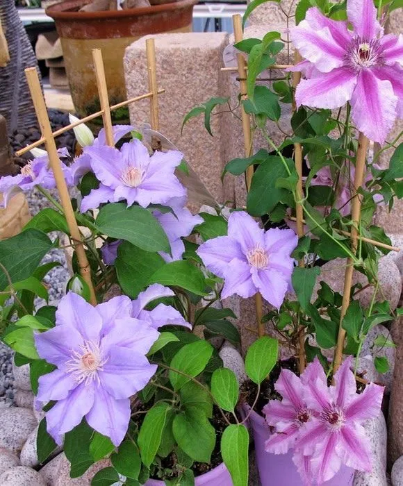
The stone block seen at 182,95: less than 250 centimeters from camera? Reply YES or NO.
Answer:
YES
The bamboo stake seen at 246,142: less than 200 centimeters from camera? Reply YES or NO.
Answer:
YES
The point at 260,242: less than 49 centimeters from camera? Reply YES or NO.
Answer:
NO
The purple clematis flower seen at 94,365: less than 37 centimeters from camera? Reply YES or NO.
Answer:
NO
